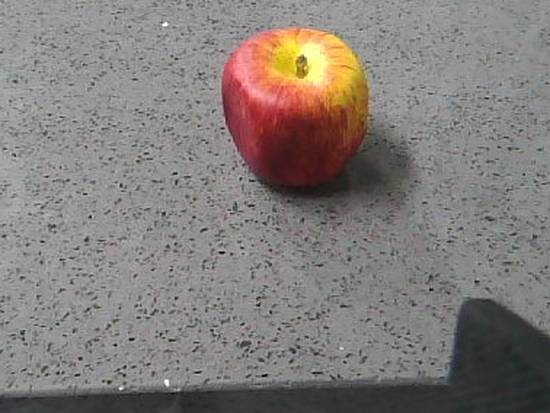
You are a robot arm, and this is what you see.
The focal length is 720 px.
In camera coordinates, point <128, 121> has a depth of 39 centimetres.
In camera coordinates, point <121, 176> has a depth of 36 centimetres.
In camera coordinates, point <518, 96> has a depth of 43 centimetres.
